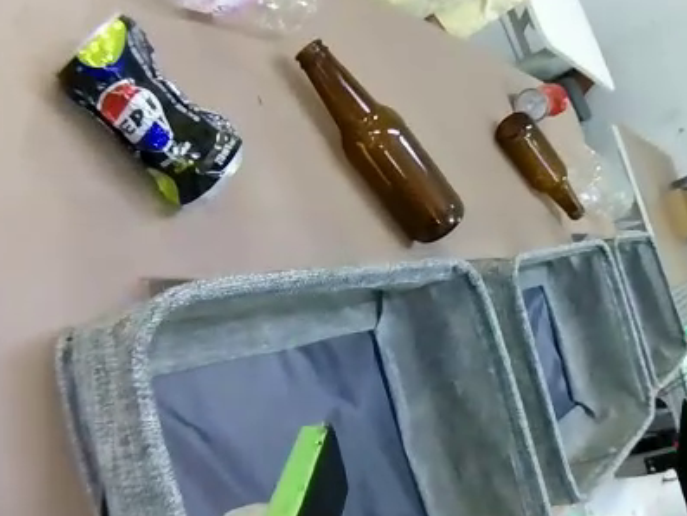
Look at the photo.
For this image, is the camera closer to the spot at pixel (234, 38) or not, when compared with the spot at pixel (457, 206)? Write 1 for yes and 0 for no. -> 1
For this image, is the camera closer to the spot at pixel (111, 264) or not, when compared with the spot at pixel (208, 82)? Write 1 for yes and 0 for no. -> 1
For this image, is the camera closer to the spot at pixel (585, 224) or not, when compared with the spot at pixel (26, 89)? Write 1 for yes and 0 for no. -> 0
